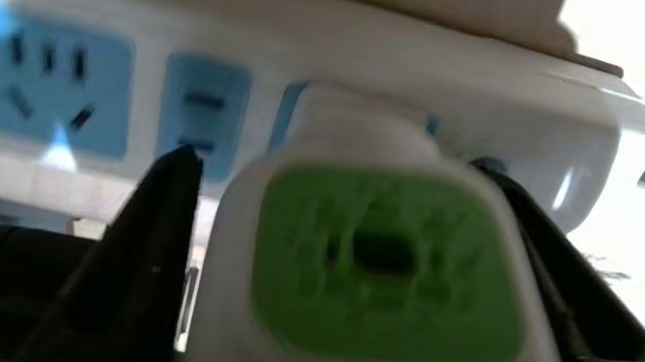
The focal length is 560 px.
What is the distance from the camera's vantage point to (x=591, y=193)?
14.3cm

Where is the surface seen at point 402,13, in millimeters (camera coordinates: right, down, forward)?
(20, -43, 147)

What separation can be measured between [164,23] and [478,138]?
77mm

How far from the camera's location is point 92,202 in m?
0.190

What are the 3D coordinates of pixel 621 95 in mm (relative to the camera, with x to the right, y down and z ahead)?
(77, -22, 149)

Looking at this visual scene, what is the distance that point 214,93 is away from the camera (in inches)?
5.02

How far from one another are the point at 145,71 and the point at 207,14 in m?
0.019

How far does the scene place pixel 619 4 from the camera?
14.3 cm

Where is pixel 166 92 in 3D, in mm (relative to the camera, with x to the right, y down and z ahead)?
(-36, -20, 126)

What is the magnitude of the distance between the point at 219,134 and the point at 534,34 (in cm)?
8.6

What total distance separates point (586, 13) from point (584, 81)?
17 mm

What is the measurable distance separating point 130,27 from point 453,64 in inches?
2.89

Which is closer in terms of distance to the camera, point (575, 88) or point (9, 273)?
point (575, 88)

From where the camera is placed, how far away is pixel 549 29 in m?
0.148

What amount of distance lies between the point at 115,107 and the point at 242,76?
31mm

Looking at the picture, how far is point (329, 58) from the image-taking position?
12.7cm

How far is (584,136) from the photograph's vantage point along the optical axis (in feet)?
0.453

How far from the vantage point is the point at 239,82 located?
0.415 ft

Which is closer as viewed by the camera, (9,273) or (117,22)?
(117,22)

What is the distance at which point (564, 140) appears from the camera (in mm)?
138
